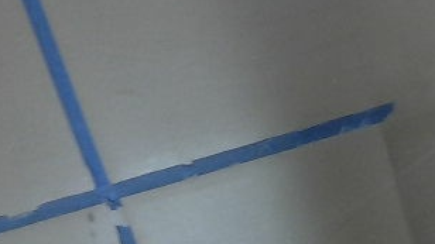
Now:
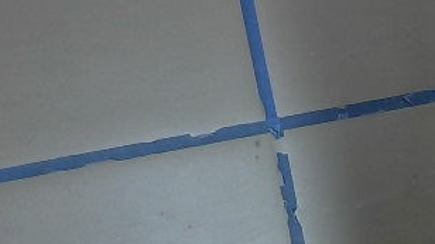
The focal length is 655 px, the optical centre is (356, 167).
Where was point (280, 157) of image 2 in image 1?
[121, 230]
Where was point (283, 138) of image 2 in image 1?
[121, 208]
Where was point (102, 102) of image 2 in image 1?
out of view
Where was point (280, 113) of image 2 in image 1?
[113, 178]
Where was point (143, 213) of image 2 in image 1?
out of view
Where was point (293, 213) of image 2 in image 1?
out of view
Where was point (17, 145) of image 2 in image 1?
out of view
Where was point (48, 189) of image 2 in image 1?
out of view
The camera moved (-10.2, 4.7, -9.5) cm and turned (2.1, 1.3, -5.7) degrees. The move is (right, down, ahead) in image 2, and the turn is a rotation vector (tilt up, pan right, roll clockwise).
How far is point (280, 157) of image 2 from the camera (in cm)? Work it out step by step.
In image 1: (121, 230)
Lens distortion: small
With the camera's turn undone = (121, 230) rotated by (-2.1, -1.3, 5.7) degrees = (97, 230)
Disparity in x = 97 − 280 = -183 px
Pixels from centre = 97 − 356 = -259 px
Depth = (focal length × move right − pixels from centre × move ahead) ÷ disparity = (655 × (-10.2) − (-259) × (-9.5)) ÷ (-183) = (-6681 − 2460.5) ÷ (-183) = -9141.5 ÷ (-183) = 50.0 cm
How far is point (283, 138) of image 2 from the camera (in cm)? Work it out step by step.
In image 1: (121, 208)
Lens distortion: small
With the camera's turn undone = (121, 208) rotated by (-2.1, -1.3, 5.7) degrees = (99, 208)
Disparity in x = 99 − 283 = -184 px
Pixels from centre = 99 − 356 = -257 px
Depth = (focal length × move right − pixels from centre × move ahead) ÷ disparity = (655 × (-10.2) − (-257) × (-9.5)) ÷ (-184) = (-6681 − 2441.5) ÷ (-184) = -9122.5 ÷ (-184) = 49.6 cm
